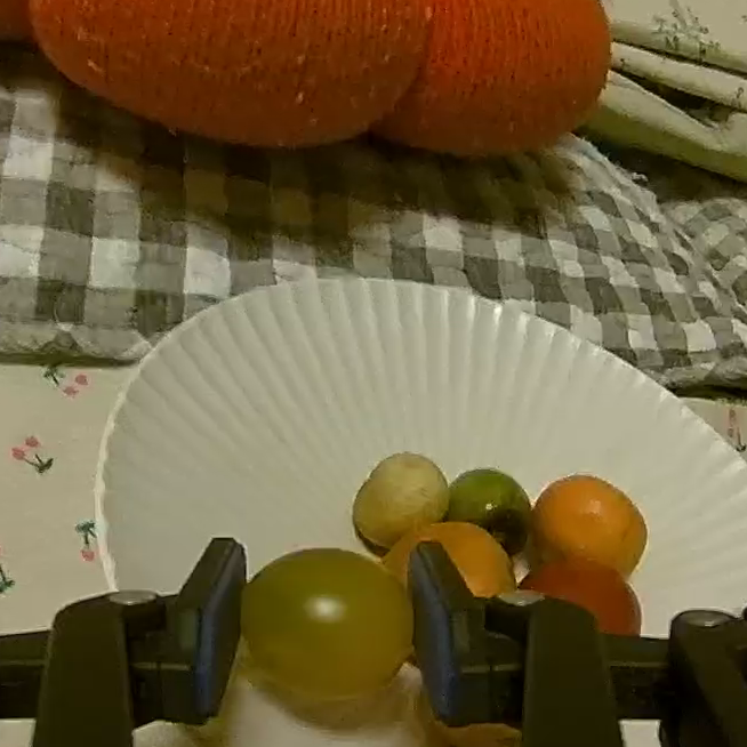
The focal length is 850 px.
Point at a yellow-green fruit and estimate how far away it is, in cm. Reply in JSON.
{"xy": [329, 626], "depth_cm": 14.5}
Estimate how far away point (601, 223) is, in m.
0.378
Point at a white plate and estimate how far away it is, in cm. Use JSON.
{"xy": [254, 424], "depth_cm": 23.3}
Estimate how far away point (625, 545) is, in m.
0.226
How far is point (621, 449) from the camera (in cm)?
27.4
